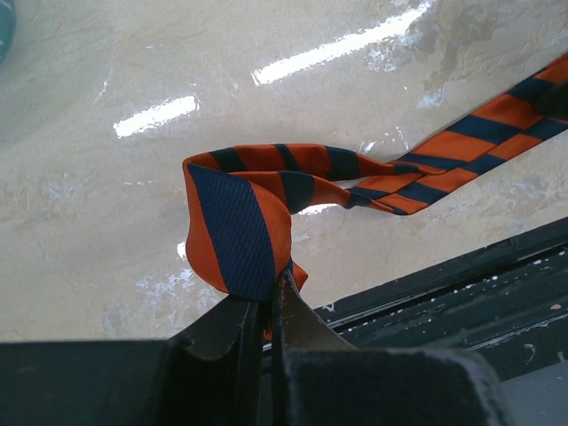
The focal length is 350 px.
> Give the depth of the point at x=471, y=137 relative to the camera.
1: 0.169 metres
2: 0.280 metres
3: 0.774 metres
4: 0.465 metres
2
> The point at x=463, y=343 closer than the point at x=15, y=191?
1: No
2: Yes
1
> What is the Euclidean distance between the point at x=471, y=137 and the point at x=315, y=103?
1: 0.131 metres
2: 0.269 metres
1
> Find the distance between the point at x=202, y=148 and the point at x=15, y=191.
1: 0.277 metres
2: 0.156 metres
2
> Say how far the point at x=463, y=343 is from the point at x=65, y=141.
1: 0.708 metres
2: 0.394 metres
2
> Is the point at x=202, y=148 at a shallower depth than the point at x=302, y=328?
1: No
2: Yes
1
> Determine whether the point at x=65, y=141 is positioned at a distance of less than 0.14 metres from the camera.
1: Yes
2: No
2
